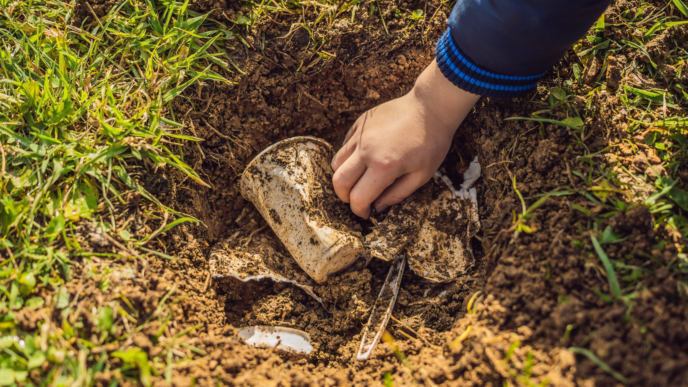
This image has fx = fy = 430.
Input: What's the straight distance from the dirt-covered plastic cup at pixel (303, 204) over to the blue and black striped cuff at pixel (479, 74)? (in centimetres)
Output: 16cm
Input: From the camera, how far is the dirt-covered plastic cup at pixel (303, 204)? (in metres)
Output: 0.33m
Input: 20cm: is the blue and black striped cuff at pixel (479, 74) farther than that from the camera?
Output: yep
